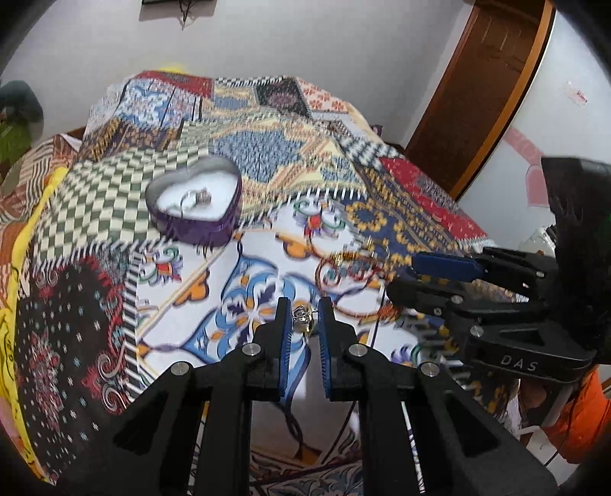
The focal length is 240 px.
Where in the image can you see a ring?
[197,198]

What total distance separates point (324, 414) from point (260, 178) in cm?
24.7

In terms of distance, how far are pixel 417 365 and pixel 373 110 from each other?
2017mm

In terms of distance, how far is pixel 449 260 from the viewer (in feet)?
0.49

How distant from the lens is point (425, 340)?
0.434 feet

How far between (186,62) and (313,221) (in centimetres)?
137.4

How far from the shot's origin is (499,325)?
8.2 centimetres

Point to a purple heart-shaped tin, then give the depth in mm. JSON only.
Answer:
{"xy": [229, 225], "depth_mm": 200}

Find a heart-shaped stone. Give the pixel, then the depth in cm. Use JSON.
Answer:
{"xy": [303, 317], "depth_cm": 14.3}

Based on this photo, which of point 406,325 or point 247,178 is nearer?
point 406,325

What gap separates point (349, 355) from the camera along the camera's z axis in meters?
0.08

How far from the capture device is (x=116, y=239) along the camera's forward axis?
17.3 cm

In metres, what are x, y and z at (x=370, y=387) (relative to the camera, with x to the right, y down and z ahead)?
(0.020, 0.043, 0.060)

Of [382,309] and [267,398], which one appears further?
[382,309]

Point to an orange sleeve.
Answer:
(581, 416)

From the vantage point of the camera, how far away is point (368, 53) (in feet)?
3.96

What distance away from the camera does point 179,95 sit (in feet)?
1.42

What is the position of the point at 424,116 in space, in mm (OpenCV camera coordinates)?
(1092, -1189, 1724)

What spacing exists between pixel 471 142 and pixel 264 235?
6.116ft

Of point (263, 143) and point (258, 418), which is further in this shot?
point (263, 143)

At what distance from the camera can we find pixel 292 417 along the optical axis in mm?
95
